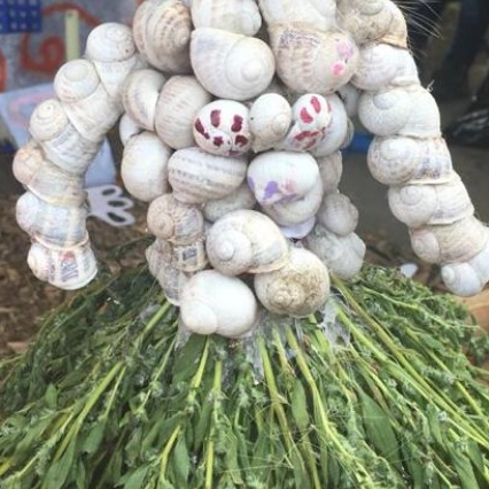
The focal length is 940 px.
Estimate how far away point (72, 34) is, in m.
3.332
